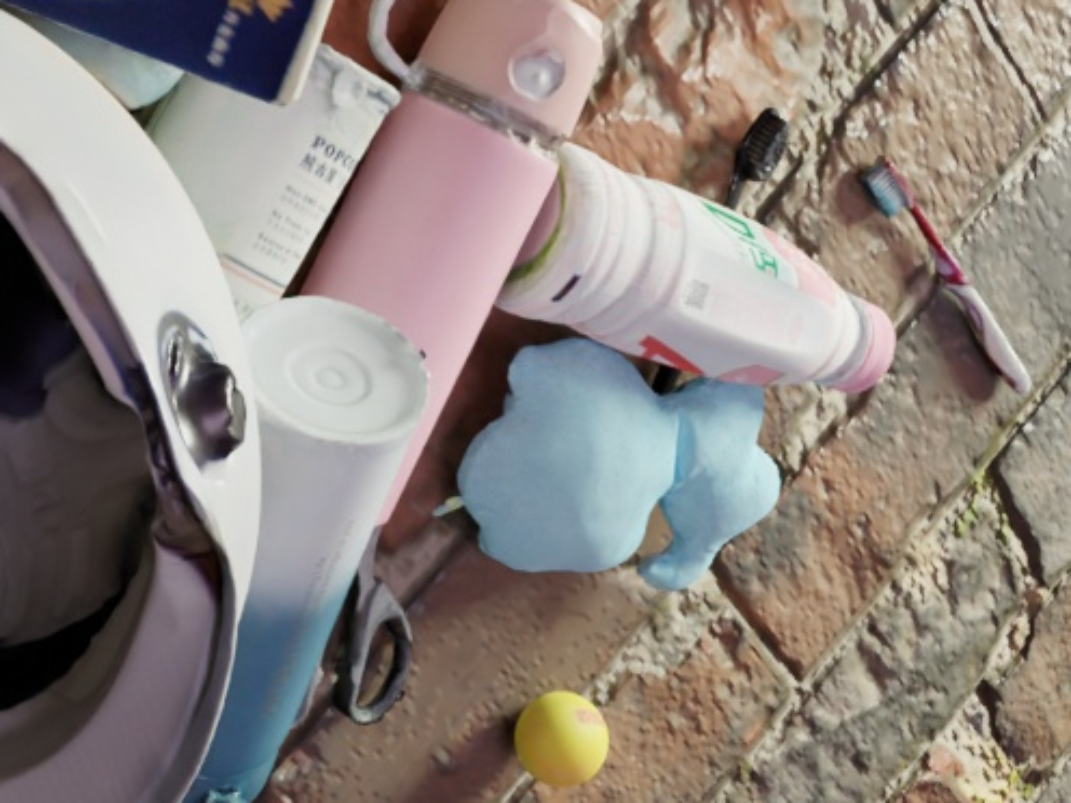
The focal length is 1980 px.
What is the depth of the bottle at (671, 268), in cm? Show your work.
Opposite edges: (534, 226), (885, 372)
Real size ≈ 15.1 cm
Apparent size = √((885 - 534)² + (372 - 226)²) = 380 px
Distance from the camera = focal length × real size / apparent size = 1980 × 15.1 / 380 = 78.7 cm
